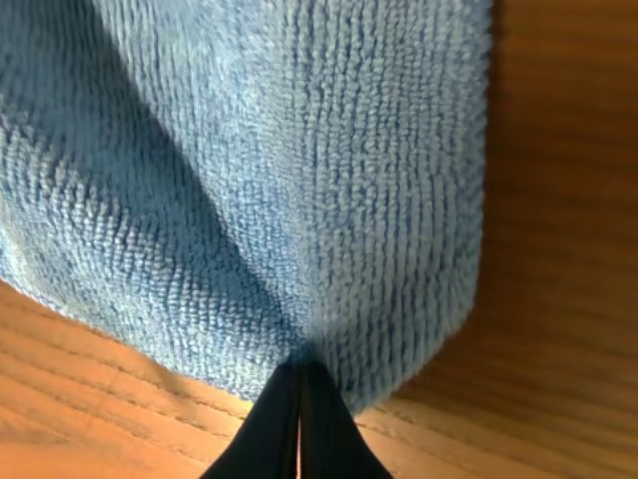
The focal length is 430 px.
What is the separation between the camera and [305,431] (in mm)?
72

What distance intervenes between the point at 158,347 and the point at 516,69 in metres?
0.096

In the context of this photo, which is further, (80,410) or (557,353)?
(80,410)

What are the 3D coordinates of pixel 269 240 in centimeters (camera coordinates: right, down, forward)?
(-1.1, 0.0, 9.1)

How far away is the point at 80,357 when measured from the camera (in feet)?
0.374

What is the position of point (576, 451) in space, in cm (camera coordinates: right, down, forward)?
(5.2, 4.3, 8.9)

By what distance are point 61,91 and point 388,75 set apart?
0.070 metres

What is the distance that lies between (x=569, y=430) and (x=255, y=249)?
0.241 feet

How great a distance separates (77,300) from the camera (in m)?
0.104

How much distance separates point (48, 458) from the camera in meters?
0.129

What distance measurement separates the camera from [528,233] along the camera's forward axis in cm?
8.0

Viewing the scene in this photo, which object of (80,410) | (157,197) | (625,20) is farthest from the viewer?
(80,410)

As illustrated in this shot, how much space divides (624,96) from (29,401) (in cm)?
16.2

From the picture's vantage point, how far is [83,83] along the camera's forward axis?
0.091 meters

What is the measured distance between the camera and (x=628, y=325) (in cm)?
8.0

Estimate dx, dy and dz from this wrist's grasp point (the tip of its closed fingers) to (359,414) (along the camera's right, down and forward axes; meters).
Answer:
(0.014, 0.004, 0.001)

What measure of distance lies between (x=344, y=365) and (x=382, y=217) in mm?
33

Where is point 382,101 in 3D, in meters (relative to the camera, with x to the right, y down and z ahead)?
(0.011, -0.025, 0.078)

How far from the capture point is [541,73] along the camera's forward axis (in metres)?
0.073

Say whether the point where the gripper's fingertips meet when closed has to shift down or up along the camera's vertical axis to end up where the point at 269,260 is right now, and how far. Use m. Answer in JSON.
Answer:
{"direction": "up", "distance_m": 0.030}

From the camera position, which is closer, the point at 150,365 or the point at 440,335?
the point at 440,335

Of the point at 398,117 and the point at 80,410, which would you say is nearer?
the point at 398,117

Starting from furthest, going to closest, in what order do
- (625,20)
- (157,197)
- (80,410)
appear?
(80,410) → (157,197) → (625,20)

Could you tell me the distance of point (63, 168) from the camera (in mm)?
92

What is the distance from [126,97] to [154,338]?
0.056m

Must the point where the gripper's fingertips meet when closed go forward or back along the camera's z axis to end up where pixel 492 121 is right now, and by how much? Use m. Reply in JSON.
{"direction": "back", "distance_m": 0.018}

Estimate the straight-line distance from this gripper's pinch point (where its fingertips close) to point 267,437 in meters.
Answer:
0.029
